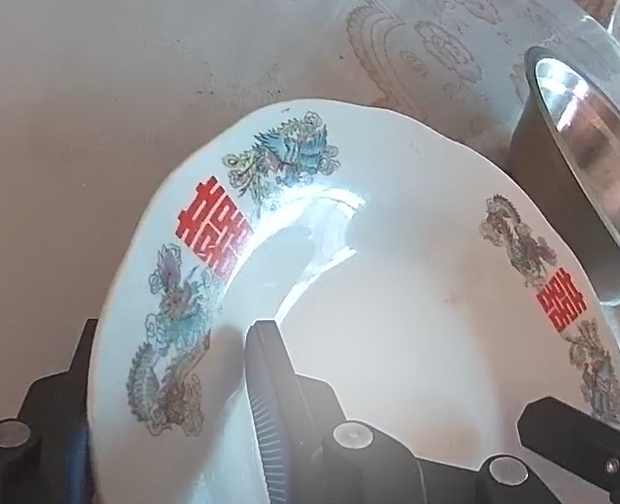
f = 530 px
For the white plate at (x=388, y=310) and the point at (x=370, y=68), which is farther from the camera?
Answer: The point at (x=370, y=68) is deeper.
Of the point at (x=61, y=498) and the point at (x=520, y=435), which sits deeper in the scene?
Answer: That's the point at (x=520, y=435).
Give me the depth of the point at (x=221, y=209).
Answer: It's 12.5 cm away.
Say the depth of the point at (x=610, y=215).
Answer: 31.0 cm from the camera.
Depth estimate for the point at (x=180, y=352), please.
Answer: The depth is 10.5 cm.
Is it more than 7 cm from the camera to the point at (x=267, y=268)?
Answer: Yep
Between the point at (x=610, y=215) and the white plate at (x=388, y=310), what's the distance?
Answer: That's roughly 22.8 cm.
